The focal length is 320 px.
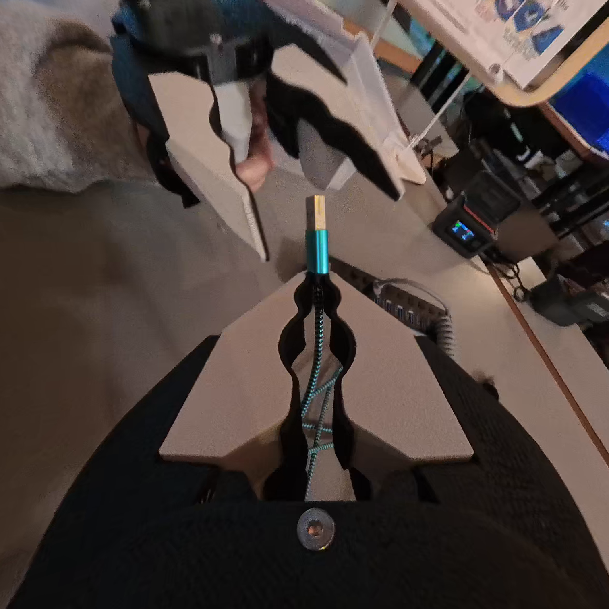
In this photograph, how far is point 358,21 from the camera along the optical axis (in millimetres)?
645

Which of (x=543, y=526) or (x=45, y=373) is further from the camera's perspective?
(x=45, y=373)

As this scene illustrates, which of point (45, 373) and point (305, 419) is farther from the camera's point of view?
point (305, 419)

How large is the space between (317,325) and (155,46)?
14.9 centimetres

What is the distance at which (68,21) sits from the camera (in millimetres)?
187

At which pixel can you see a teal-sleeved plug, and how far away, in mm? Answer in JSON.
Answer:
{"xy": [316, 235], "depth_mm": 123}

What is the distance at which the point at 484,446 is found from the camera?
0.211ft

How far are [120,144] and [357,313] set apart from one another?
18.8 centimetres

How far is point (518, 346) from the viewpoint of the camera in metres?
0.42

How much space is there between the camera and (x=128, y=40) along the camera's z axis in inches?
6.28

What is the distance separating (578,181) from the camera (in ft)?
5.21

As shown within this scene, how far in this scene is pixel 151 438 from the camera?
2.75 inches

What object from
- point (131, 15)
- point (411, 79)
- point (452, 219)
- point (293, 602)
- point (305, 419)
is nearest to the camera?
point (293, 602)

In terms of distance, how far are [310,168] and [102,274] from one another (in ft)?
0.52

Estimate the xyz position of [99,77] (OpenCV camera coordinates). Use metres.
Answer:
(-0.115, -0.129, 0.191)

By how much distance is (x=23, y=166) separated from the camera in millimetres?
193

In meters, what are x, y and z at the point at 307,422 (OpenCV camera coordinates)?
(0.003, 0.088, 0.241)
